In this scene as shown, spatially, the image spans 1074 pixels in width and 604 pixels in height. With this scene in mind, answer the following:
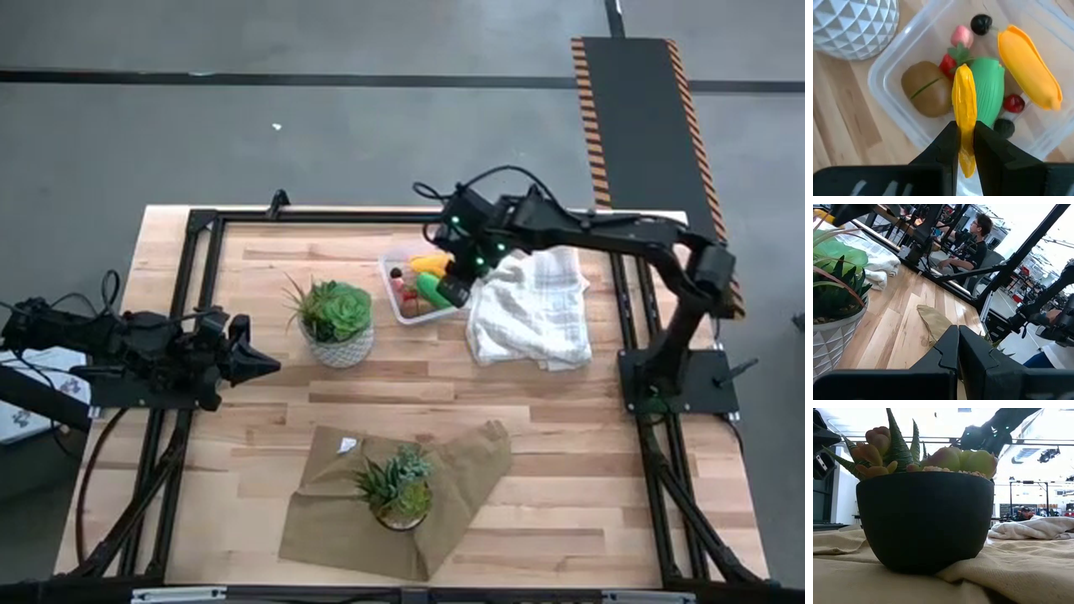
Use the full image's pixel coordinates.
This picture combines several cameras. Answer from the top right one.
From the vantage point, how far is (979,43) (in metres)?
0.22

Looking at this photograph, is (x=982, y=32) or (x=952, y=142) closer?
(x=952, y=142)

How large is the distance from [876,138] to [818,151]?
95mm

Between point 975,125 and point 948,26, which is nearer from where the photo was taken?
point 975,125

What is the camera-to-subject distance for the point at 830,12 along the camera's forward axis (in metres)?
0.16

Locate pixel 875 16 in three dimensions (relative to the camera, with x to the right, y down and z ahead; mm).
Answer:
(-76, -91, 198)

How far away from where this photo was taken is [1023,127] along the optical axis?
0.21 metres

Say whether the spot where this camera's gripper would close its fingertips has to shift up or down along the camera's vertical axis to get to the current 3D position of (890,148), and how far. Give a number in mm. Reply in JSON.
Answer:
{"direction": "down", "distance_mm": 50}

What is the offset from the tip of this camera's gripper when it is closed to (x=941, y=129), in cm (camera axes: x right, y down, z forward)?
(-1.8, 2.1, 11.8)

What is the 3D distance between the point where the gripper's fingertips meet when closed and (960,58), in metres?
0.11

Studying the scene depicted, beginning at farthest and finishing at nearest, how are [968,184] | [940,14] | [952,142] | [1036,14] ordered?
[940,14] → [1036,14] → [968,184] → [952,142]

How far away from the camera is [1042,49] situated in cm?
20.7

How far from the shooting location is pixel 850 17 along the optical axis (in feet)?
0.57

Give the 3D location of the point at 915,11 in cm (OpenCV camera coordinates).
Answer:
(-3.9, -12.0, 24.6)

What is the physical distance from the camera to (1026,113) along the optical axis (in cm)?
20.6

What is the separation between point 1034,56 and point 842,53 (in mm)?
220

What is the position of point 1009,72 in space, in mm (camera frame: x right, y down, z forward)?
(80, -31, 212)

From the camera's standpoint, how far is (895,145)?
238 millimetres

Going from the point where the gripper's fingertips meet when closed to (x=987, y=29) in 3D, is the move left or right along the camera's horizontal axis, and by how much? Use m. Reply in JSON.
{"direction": "right", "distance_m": 0.038}

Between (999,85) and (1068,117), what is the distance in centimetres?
9.6

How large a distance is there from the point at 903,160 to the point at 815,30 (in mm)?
173

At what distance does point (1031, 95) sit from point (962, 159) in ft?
0.37

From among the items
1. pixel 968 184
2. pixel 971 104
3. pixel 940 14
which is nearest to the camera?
pixel 971 104

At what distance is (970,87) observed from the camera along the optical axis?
0.10m

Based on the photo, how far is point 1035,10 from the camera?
0.21 meters

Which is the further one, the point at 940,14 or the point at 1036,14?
the point at 940,14

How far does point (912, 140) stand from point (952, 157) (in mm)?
178
